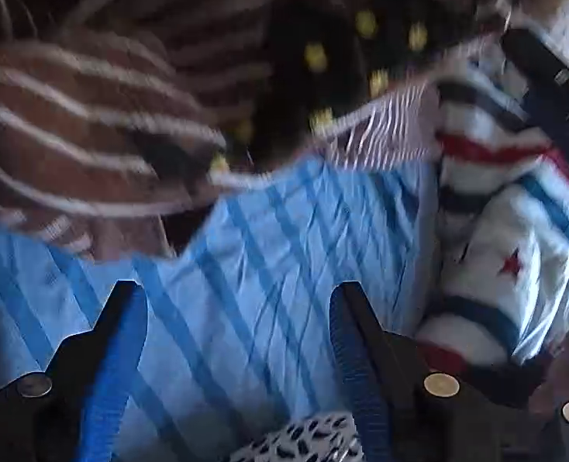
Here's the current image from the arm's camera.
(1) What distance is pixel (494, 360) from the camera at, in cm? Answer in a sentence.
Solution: From the lens, pixel (494, 360) is about 51.0cm away.
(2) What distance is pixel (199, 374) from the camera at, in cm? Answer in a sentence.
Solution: From the lens, pixel (199, 374) is about 29.7cm away.
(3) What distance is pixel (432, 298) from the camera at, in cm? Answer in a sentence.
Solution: From the lens, pixel (432, 298) is about 58.9cm away.
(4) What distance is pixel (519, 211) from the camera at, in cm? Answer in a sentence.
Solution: From the lens, pixel (519, 211) is about 58.3cm away.
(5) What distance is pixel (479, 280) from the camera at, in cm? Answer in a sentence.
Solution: From the lens, pixel (479, 280) is about 56.9cm away.
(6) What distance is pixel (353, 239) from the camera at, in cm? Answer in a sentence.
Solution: From the lens, pixel (353, 239) is about 44.2cm away.
